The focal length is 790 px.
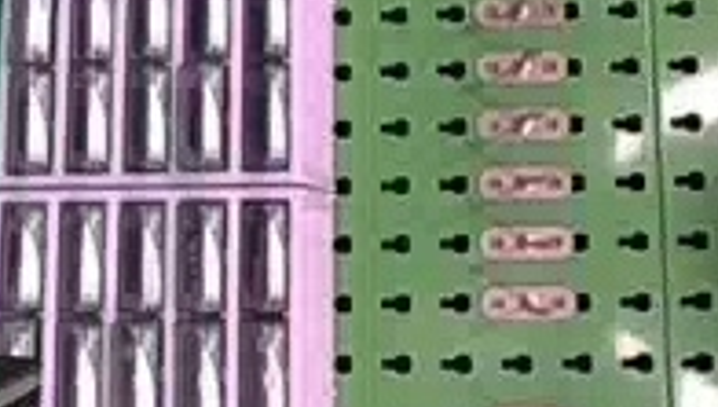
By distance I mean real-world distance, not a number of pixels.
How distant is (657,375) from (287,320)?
320 millimetres

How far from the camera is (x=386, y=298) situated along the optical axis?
2.224ft

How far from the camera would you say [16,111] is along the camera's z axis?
0.557 metres

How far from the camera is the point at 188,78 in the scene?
54.9cm

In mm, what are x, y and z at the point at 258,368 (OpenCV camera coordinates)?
(-65, 106, 534)

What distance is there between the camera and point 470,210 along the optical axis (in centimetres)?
67.0

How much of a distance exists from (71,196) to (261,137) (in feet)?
0.440

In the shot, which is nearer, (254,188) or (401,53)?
(254,188)

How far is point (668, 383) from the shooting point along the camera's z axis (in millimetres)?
648

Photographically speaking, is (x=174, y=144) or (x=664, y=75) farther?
(x=664, y=75)

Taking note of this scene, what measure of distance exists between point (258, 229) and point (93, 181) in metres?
0.118

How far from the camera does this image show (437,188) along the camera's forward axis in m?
0.673

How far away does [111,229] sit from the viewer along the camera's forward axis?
544 mm

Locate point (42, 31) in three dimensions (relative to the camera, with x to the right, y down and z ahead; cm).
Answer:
(-21.9, -12.0, 54.9)

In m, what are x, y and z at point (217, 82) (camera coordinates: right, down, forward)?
(-0.094, -0.082, 0.530)

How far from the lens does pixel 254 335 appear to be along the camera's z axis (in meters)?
0.535

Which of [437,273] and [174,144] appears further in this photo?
[437,273]

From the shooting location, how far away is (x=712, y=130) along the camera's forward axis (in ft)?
2.130

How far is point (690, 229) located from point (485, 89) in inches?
8.13

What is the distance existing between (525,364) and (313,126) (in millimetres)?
279

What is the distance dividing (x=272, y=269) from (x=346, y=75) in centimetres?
23.7
